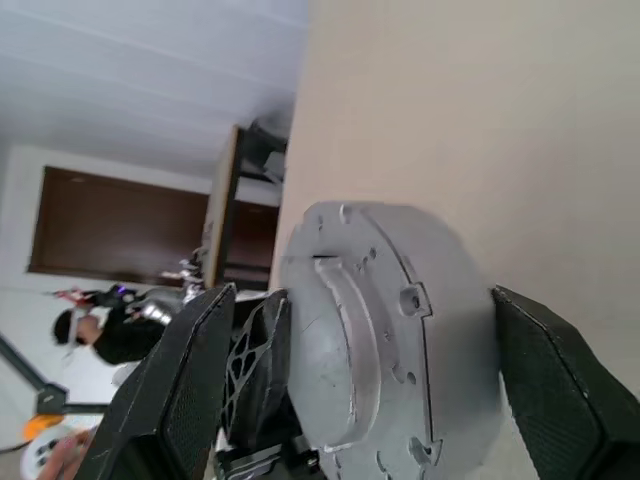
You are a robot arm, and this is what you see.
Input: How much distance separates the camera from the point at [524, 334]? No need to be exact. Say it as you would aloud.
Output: Eight centimetres.
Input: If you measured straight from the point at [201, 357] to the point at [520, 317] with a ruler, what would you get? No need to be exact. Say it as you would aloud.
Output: Six centimetres.
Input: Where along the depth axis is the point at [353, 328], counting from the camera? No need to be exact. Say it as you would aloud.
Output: Ten centimetres.
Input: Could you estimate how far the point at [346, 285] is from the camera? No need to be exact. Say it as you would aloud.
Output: Ten centimetres.
